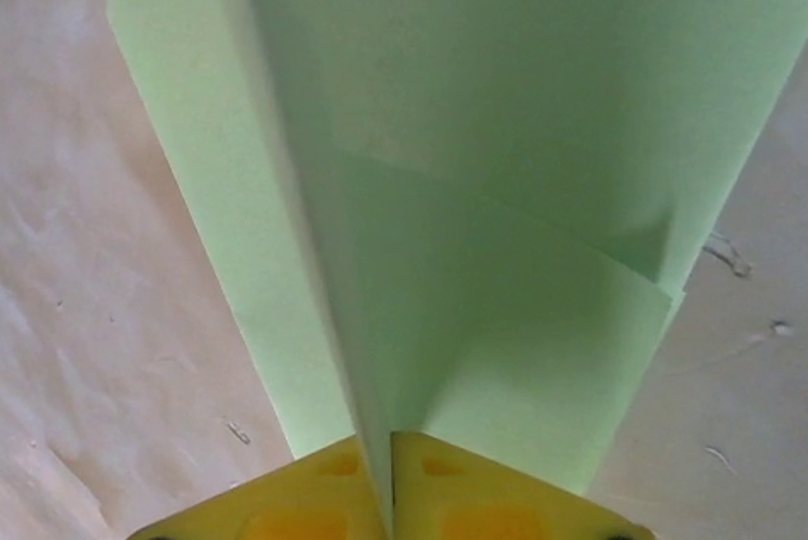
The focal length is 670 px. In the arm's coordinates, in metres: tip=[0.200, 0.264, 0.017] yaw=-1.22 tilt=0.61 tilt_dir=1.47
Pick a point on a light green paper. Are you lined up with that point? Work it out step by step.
Light green paper: pixel (531, 16)
Spot straight below the gripper: (418, 440)
Gap right in the image ≈ 0.016 m
Gap up in the image ≈ 0.060 m
Image right, in the arm's axes = (cos(yaw), sin(yaw)) = (cos(-1.22), sin(-1.22)) = (0.344, -0.939)
Image up, in the arm's axes = (-sin(yaw), cos(yaw)) = (0.939, 0.344)
Move = gap right × image right + gap up × image up = 0.016 × (0.344, -0.939) + 0.060 × (0.939, 0.344) = (0.062, 0.006) m
Target = tip + move = (0.200, 0.264) + (0.062, 0.006) = (0.262, 0.270) m
Distance to move = √(0.062² + 0.006²) = 0.062 m
Lined up (within 0.02 m)? 0.062 ≥ 0.02, so no
